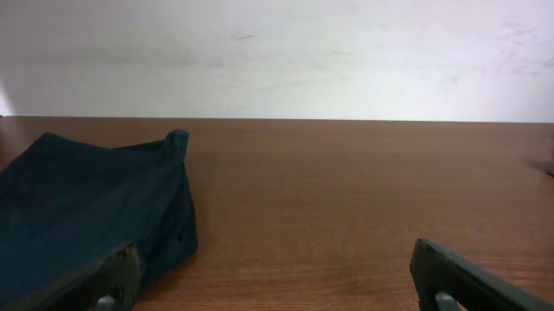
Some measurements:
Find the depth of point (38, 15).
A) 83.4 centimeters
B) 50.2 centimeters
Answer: B
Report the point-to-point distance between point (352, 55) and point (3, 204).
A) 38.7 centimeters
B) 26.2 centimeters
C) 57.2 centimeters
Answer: C
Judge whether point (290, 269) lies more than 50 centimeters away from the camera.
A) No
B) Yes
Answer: A
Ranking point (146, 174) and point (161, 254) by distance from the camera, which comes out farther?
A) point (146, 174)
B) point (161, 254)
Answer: A
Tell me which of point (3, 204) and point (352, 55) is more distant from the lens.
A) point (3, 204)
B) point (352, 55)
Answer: B
